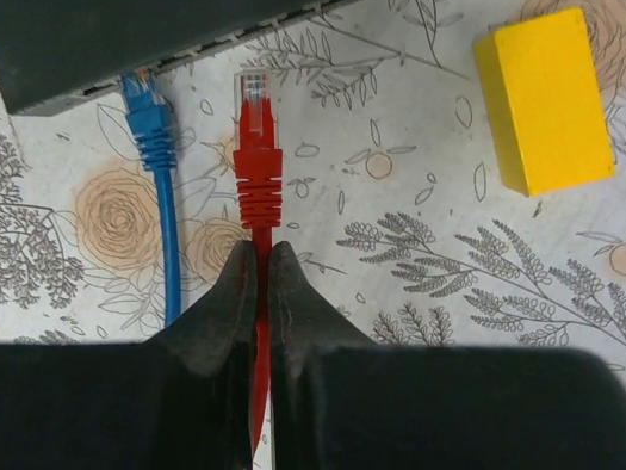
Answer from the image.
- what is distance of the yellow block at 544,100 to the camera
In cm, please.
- Roughly 14.8cm.
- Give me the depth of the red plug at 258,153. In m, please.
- Around 0.136m.
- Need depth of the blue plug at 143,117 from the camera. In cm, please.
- The depth is 17.4cm.
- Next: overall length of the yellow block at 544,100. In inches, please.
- 2.0in.
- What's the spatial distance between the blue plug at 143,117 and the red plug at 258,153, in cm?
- About 5.6cm apart.
